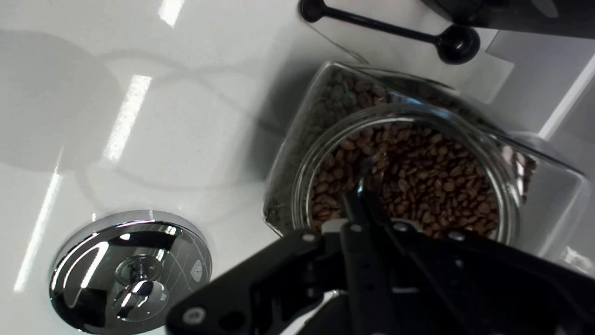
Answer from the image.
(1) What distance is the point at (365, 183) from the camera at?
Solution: 24.5 centimeters from the camera.
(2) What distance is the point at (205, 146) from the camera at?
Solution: 28.8 centimeters from the camera.
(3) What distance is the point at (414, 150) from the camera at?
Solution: 27.2 centimeters from the camera.
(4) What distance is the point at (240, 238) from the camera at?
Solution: 34.9 centimeters from the camera.
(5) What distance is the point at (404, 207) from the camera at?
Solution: 28.1 centimeters from the camera.
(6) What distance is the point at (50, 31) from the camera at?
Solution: 21.0 centimeters from the camera.
